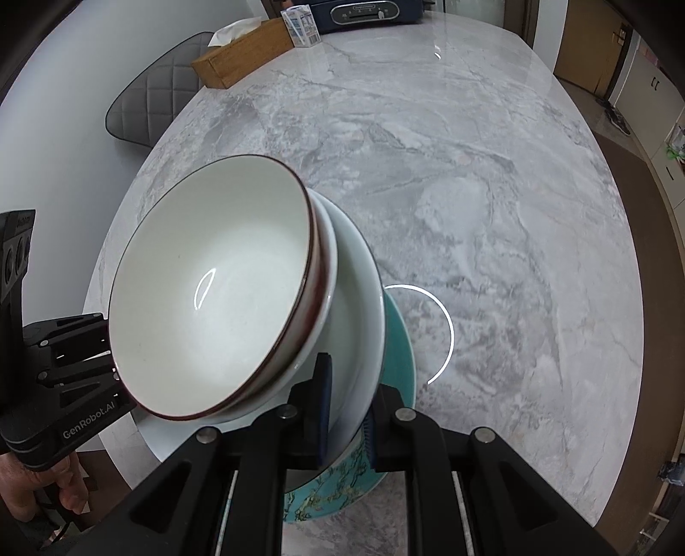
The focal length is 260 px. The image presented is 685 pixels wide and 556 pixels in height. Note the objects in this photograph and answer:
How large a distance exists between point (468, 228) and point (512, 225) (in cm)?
4.4

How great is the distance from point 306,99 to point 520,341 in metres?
0.389

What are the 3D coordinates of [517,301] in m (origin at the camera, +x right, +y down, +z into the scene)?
(0.138, 0.004, 0.175)

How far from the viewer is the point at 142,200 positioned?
0.321 m

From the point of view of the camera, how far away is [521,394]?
6.12 inches

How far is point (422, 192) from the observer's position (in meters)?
0.216

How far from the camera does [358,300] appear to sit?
0.347 ft

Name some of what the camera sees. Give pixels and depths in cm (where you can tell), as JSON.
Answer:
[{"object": "grey chair", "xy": [150, 102]}, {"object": "bowls", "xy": [205, 291], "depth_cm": 13.7}, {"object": "grey marble table", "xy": [471, 170], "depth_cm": 21.3}, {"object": "dark blue appliance", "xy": [367, 15]}, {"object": "small carton", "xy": [302, 28]}, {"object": "wooden tissue box", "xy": [240, 59]}]

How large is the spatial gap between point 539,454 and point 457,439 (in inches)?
6.20

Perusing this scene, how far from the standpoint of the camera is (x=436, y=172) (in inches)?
8.64

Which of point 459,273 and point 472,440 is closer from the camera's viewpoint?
point 472,440

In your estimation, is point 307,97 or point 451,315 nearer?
point 451,315

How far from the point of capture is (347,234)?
4.17 inches

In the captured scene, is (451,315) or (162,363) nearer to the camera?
(162,363)

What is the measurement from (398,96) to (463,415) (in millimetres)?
359

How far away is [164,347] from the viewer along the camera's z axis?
0.115 m

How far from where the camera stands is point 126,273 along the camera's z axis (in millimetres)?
106

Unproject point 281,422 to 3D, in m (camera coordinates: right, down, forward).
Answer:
(-0.019, 0.039, 0.073)
